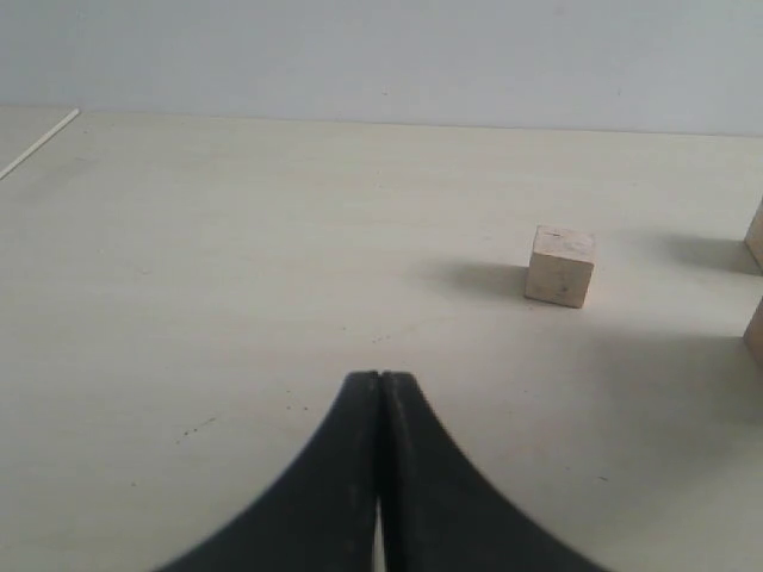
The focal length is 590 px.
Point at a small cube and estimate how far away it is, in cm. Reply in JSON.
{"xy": [560, 271], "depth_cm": 39.7}
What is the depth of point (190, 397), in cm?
34.0
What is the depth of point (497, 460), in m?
0.309
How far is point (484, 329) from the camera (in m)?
0.390
